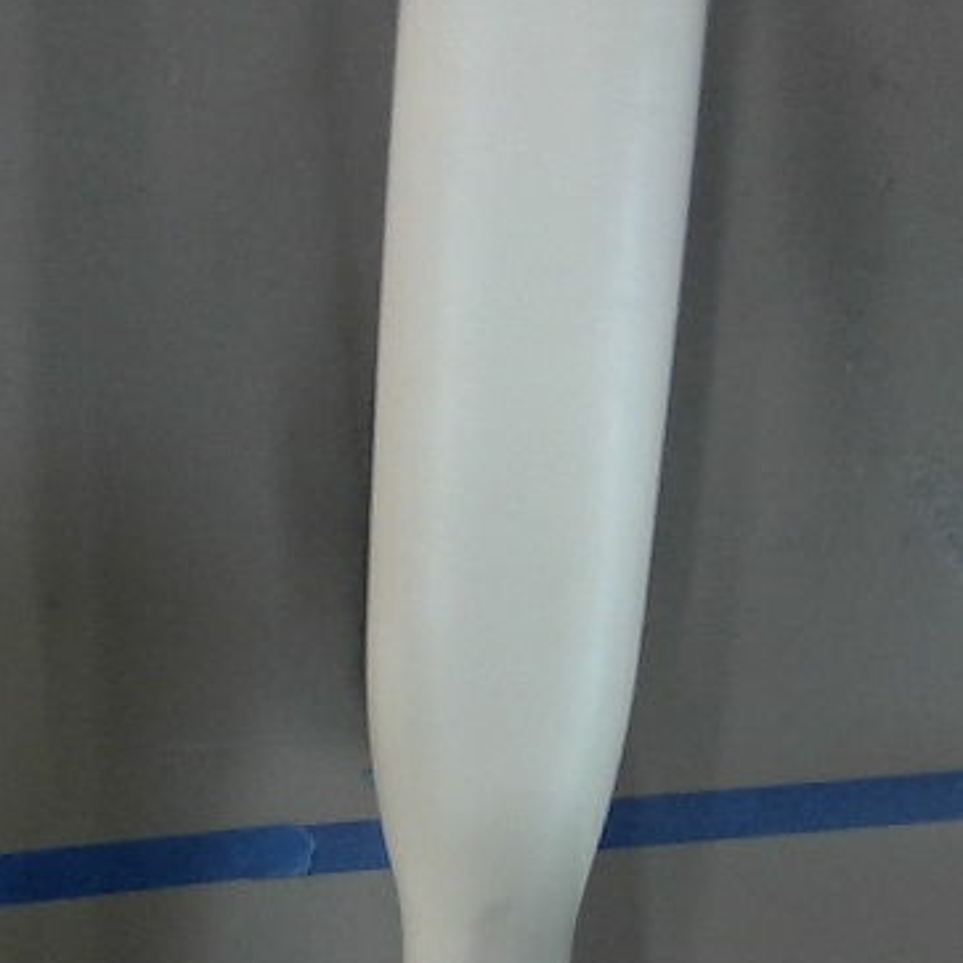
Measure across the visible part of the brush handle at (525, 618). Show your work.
Actual span ≈ 3.7 cm
Opposite edges: (370, 608), (640, 626)
Span in pixels = √((640 − 370)² + (626 − 608)²) = 271 px
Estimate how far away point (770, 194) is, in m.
0.21
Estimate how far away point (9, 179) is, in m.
0.20
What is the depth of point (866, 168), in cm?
20.7
